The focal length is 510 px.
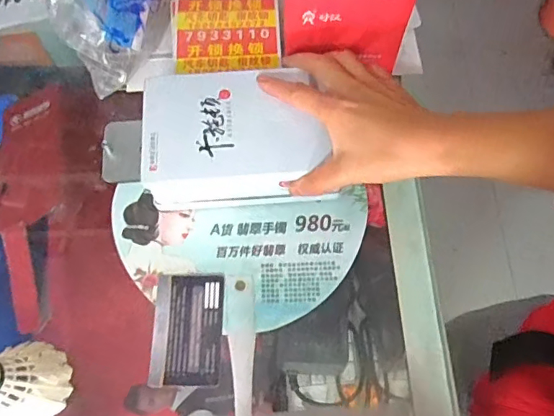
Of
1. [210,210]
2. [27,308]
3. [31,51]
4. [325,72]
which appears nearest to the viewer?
[325,72]

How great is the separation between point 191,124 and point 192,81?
0.04m

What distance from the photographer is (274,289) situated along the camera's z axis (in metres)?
0.41

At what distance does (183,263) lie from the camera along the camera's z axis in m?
0.41

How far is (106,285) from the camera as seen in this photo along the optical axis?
1.715ft

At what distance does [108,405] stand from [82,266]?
0.14 metres

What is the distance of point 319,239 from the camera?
42.3 centimetres

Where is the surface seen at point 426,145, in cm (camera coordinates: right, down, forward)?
(10.1, -4.2, 34.1)

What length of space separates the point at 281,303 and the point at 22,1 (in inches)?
15.83

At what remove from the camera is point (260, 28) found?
481 millimetres

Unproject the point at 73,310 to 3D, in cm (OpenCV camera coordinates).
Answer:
(-20.3, 10.2, 50.6)

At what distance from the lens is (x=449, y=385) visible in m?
0.38

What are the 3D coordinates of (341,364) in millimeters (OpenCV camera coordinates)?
(75, 182, 583)

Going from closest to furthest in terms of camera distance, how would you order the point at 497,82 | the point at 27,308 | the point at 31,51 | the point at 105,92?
the point at 105,92
the point at 27,308
the point at 31,51
the point at 497,82

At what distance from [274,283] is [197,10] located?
273mm

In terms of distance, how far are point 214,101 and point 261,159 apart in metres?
0.07

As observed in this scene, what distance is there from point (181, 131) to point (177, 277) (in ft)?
0.38

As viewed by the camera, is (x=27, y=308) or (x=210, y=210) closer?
(x=210, y=210)

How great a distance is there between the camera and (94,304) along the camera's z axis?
1.688ft

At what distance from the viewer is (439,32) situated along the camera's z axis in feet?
5.91

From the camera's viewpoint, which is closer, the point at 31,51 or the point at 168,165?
the point at 168,165

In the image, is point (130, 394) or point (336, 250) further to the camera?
point (130, 394)

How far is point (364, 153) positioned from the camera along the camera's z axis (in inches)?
14.15
